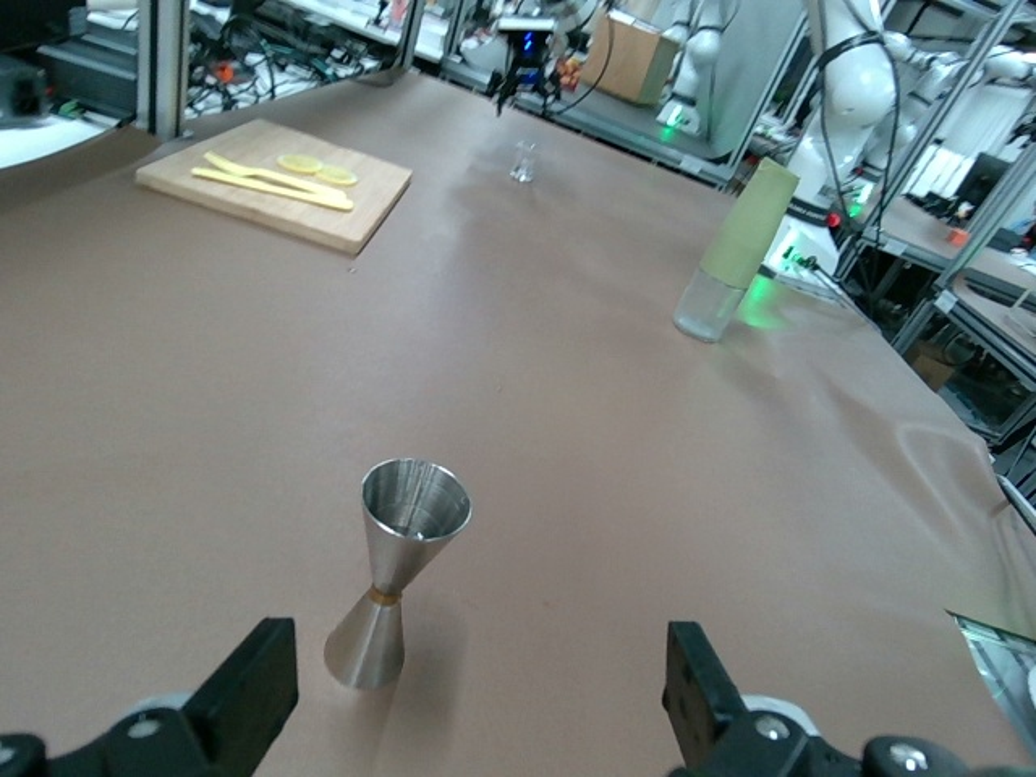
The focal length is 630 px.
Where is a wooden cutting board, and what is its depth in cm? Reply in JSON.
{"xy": [253, 144], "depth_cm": 82.5}
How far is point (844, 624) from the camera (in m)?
0.468
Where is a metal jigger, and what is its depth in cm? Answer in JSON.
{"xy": [415, 502], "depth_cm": 28.1}
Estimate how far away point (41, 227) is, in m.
0.540
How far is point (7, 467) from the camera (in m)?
0.340
